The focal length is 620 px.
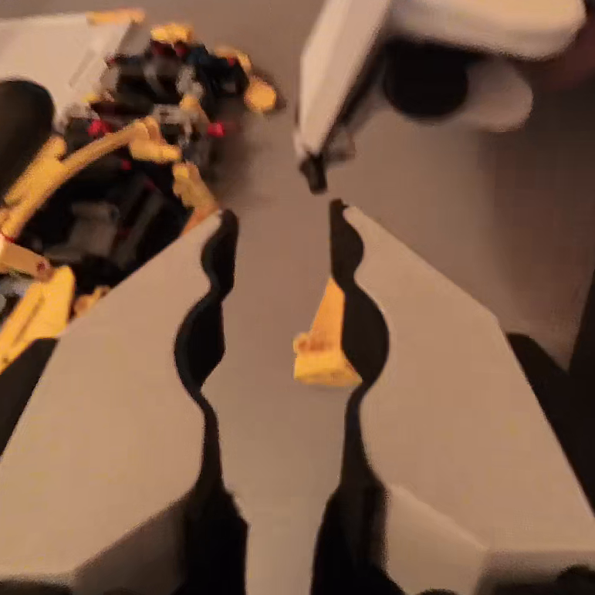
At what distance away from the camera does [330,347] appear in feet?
0.700

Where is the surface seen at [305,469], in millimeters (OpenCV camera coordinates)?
(2, 57, 209)

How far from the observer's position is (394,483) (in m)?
0.073

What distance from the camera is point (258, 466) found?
0.215m

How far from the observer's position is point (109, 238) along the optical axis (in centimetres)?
26.8

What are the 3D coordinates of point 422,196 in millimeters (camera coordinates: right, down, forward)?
(50, -41, 247)

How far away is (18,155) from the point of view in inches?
8.87

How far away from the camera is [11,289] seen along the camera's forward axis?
0.799 ft

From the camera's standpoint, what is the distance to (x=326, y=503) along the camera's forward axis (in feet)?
0.660

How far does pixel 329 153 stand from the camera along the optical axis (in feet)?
0.521

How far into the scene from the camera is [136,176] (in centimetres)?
28.6
